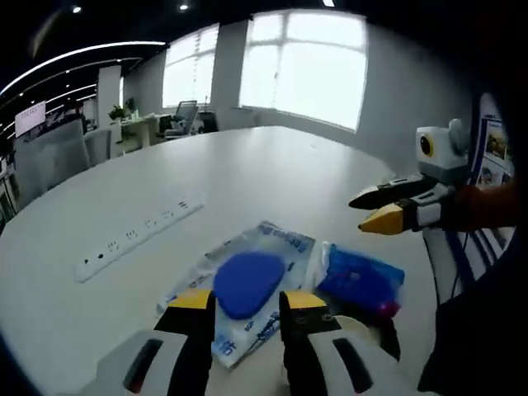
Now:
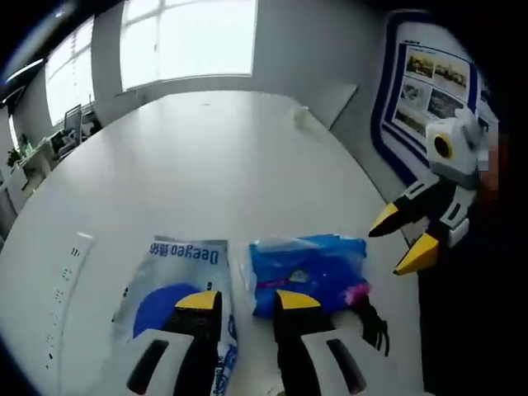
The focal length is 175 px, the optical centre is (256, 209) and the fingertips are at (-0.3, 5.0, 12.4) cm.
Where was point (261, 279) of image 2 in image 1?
[330, 268]
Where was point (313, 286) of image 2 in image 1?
[362, 287]
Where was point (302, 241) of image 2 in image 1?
[365, 254]
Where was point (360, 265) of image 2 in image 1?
[397, 289]
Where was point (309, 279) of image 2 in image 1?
[361, 282]
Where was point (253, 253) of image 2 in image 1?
[332, 249]
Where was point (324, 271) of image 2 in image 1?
[372, 281]
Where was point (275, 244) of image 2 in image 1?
[347, 249]
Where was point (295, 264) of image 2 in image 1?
[356, 267]
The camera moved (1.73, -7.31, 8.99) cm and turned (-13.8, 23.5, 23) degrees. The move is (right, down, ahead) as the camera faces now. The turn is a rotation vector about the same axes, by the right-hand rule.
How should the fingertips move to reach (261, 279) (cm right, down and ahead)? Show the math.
In image 1: (330, 268)
Lens distortion: small
With the camera's turn undone = (330, 268) rotated by (13.8, -23.5, -23) degrees = (261, 205)
Shift in y = 205 − 279 = -74 px
Pixels from centre = 205 − 209 = -4 px
Depth = (focal length × move down − pixels from centre × move ahead) ÷ shift = (175 × (-7.31) − (-4) × 8.99) ÷ (-74) = (-1279.25 − (-35.96)) ÷ (-74) = -1243.29 ÷ (-74) = 16.8 cm
Right of the camera ≈ 0.5 cm
Down from the camera ≈ 7.2 cm
Offset = (right, down, depth) − fingertips = (0.5, 7.2, 16.8) − (-0.3, 5.0, 12.4) = (0.8, 2.2, 4.4) cm
Between the fingers? no
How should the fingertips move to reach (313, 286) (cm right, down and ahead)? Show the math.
In image 1: (362, 287)
Lens distortion: large, but it mostly cancels out here
With the camera's turn undone = (362, 287) rotated by (13.8, -23.5, -23) degrees = (288, 208)
Shift in y = 208 − 286 = -78 px
Pixels from centre = 208 − 209 = -1 px
Depth = (focal length × move down − pixels from centre × move ahead) ÷ shift = (175 × (-7.31) − (-1) × 8.99) ÷ (-78) = (-1279.25 − (-8.99)) ÷ (-78) = -1270.26 ÷ (-78) = 16.3 cm
Right of the camera ≈ 6.0 cm
Down from the camera ≈ 8.1 cm
Offset = (right, down, depth) − fingertips = (6.0, 8.1, 16.3) − (-0.3, 5.0, 12.4) = (6.3, 3.1, 3.9) cm
Between the fingers? no
